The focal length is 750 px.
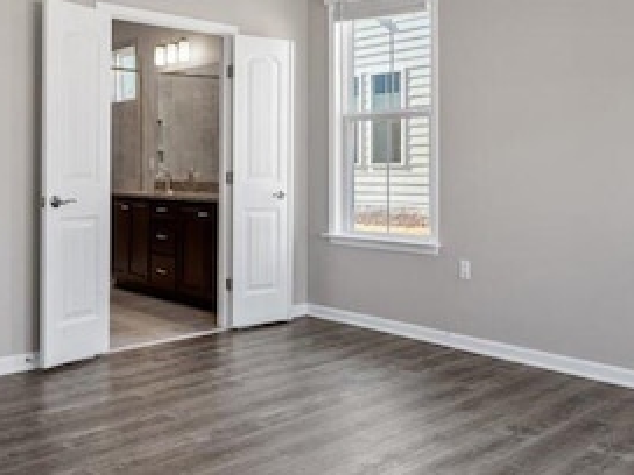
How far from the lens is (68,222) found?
4188mm

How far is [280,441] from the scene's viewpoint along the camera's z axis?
123 inches

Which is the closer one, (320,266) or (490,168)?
(490,168)

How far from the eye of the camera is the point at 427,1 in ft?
15.1

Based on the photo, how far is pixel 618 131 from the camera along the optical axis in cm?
372

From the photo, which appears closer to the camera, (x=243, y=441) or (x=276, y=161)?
(x=243, y=441)

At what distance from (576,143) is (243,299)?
2416mm

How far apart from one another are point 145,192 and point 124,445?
14.6 ft

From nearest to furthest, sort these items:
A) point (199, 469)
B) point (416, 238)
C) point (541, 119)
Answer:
point (199, 469), point (541, 119), point (416, 238)

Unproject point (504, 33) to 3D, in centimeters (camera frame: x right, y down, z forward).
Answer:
(109, -119, 419)

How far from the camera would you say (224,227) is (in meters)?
5.13

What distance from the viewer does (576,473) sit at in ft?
9.10

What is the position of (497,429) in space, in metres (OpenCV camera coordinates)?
(0.77, 0.80, 3.22)

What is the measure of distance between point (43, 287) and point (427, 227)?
7.61 ft

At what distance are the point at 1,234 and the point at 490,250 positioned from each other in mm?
2722

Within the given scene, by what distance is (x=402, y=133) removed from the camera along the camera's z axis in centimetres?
493

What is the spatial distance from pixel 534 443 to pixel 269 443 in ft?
3.50

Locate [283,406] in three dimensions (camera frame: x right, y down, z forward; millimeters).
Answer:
(-151, 766, 3550)

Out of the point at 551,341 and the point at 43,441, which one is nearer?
the point at 43,441

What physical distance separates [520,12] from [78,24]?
2495 millimetres

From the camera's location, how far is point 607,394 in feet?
12.1

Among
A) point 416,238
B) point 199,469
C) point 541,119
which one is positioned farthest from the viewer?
point 416,238

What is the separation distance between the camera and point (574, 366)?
401 centimetres
